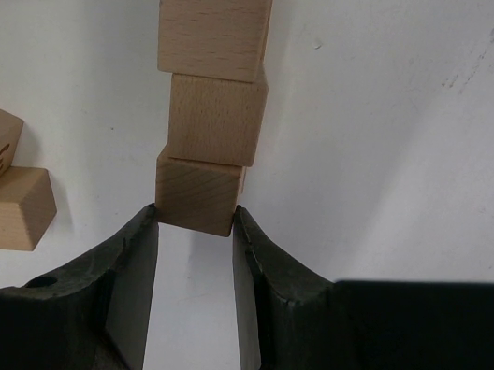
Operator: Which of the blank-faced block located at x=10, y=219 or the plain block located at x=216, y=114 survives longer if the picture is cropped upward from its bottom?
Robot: The plain block.
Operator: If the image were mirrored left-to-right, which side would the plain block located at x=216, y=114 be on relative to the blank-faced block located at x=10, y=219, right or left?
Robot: Left.
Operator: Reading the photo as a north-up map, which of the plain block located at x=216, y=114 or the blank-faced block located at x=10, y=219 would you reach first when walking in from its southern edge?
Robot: The blank-faced block.
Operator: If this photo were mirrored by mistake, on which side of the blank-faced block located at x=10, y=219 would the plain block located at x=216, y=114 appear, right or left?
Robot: Left.
